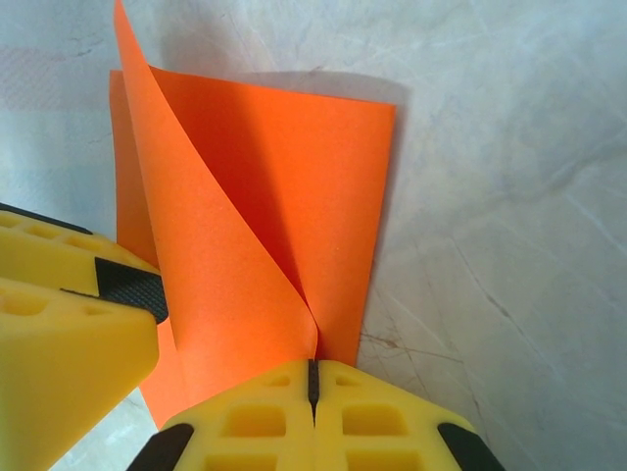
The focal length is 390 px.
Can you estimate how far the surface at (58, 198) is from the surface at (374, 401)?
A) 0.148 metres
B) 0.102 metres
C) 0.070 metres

A

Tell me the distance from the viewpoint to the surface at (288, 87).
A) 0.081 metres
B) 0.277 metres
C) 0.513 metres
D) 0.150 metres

A

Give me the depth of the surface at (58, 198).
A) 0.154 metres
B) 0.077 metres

A

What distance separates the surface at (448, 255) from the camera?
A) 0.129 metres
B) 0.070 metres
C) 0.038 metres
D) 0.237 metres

B

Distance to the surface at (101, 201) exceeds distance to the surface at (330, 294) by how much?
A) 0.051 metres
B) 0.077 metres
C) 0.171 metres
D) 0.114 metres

A

